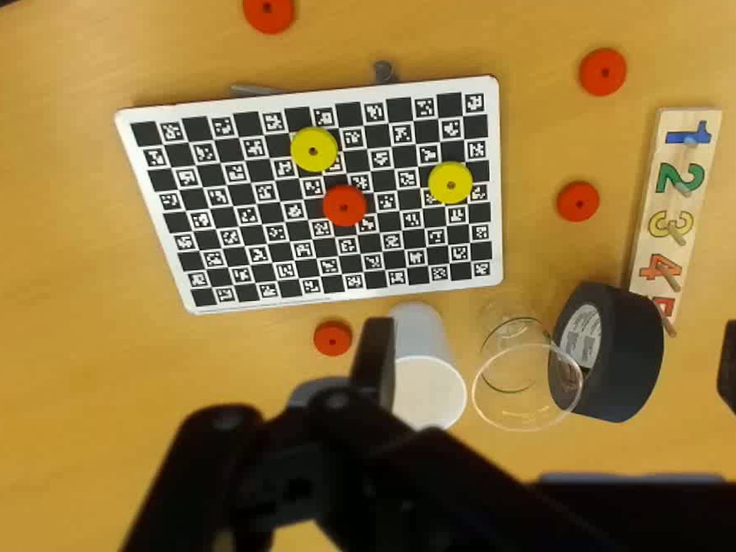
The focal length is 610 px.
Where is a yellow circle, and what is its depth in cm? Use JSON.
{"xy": [314, 150], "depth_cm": 49.3}
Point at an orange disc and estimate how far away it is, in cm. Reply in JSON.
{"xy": [577, 199], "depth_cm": 54.6}
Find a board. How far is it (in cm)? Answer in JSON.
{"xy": [259, 253], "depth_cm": 54.5}
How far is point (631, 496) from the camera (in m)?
0.09
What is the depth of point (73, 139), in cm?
49.7
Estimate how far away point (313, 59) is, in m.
0.48
